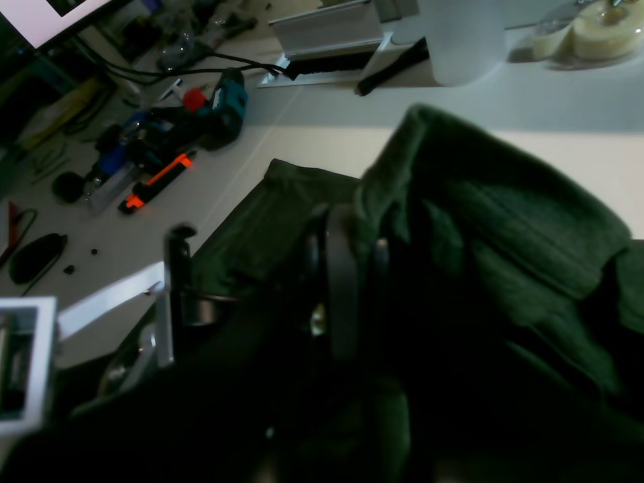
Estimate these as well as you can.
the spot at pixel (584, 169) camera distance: 10.4 in
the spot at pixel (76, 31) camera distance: 28.3 in
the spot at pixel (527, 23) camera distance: 14.7 in
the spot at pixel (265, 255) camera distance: 16.1 in
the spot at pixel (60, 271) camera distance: 25.4 in
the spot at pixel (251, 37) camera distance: 30.1 in
